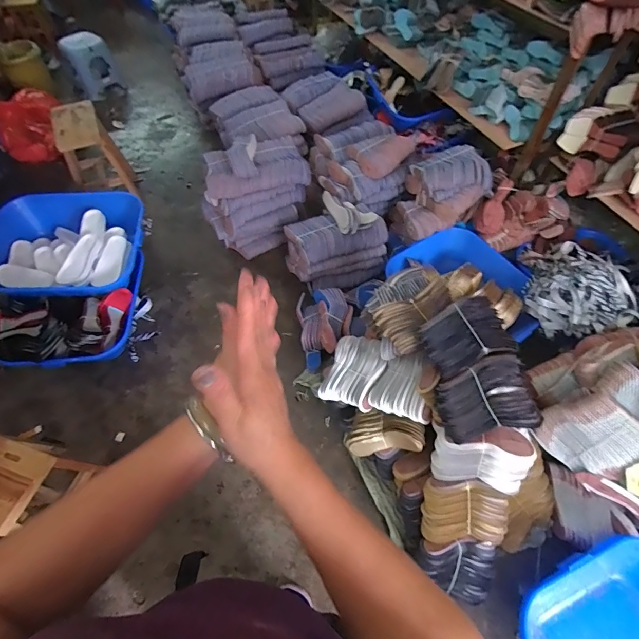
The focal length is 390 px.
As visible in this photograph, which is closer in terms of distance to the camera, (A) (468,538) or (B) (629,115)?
(A) (468,538)

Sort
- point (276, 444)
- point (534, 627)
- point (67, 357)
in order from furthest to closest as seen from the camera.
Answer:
point (67, 357) > point (534, 627) > point (276, 444)

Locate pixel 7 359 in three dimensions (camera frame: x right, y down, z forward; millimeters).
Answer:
(-1184, 151, 1468)

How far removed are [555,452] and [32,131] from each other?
9.536 ft

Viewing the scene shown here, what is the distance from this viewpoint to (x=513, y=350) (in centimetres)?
104.6

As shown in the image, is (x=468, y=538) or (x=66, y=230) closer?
(x=468, y=538)

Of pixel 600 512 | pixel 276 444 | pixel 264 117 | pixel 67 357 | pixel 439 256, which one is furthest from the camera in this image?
pixel 264 117

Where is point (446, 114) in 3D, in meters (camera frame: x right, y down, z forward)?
(0.791, -1.273, 2.402)

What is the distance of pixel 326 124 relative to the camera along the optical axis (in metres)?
2.367

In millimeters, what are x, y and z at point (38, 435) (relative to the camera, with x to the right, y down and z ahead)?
(-1070, 443, 1472)

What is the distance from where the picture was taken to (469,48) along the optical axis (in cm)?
202.1

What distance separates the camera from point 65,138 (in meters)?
1.752

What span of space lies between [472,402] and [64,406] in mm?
1530

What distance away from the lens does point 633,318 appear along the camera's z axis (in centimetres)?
151.0

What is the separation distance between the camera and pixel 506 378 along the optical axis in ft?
3.339

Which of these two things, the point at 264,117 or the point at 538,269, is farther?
the point at 264,117

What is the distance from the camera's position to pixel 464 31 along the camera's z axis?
2075 millimetres

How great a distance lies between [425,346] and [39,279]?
4.930 feet

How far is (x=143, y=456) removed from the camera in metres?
0.345

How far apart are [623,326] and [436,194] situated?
2.929 feet

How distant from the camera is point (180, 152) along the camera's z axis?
2.514 meters

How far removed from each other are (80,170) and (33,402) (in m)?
1.195

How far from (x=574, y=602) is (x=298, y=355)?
46.66 inches
